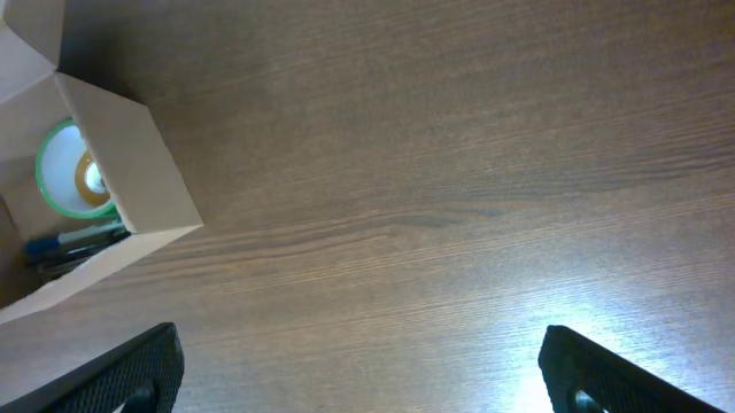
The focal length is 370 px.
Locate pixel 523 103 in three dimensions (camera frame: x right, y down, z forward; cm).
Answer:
(14.7, -9.3, 34.2)

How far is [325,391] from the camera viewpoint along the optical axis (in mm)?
359

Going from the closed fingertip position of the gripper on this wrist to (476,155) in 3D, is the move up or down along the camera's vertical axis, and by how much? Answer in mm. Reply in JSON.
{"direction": "up", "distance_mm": 81}

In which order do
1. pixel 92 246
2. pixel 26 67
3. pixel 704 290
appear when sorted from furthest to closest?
pixel 92 246, pixel 704 290, pixel 26 67

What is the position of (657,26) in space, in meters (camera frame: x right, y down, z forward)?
(0.264, -0.160, 0.332)

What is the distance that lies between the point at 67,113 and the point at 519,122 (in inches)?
16.01

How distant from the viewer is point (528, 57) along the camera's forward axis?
1.122 ft

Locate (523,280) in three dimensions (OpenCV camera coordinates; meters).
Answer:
(0.146, 0.070, 0.342)

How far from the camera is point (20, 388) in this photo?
0.389 m

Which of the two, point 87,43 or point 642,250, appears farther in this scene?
point 87,43

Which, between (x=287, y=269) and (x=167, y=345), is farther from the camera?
(x=287, y=269)

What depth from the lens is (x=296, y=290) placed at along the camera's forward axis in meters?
0.362

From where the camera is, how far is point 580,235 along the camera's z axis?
13.28 inches

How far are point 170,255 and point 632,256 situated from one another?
0.439 meters

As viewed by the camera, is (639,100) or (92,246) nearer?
(639,100)

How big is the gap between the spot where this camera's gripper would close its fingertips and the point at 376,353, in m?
0.281

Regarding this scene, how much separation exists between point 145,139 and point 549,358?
0.371m

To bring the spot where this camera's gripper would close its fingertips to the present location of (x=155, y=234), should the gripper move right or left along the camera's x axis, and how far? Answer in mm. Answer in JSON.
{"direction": "left", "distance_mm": 171}

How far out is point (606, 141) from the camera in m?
0.336

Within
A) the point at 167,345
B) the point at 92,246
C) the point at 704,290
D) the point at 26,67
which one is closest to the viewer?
the point at 167,345

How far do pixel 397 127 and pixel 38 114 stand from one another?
312 millimetres

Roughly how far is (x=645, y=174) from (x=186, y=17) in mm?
464

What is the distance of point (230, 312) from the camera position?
368 mm

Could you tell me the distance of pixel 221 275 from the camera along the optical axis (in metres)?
0.369

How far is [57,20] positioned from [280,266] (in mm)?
270

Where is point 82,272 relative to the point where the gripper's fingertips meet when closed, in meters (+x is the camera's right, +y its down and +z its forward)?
(-0.210, 0.015, 0.180)

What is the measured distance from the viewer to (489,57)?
34.5 cm
